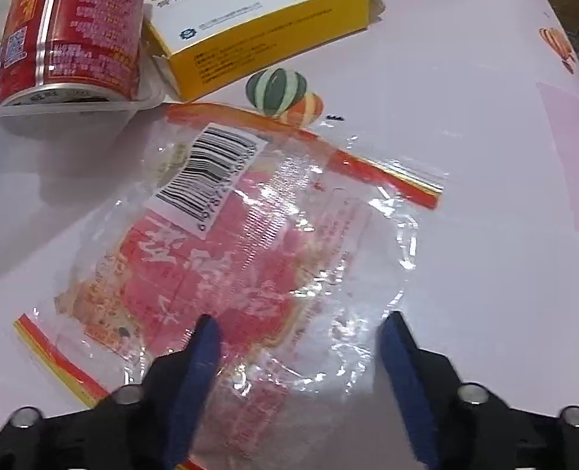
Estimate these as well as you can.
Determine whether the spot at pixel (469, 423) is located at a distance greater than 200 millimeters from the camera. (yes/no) no
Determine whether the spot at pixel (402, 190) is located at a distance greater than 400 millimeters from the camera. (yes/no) no
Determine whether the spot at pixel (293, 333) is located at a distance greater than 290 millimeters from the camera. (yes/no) no
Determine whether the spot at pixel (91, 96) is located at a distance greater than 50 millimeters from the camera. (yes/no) yes
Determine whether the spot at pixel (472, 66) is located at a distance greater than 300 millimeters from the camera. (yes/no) no
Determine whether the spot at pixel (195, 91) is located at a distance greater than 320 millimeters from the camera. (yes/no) no
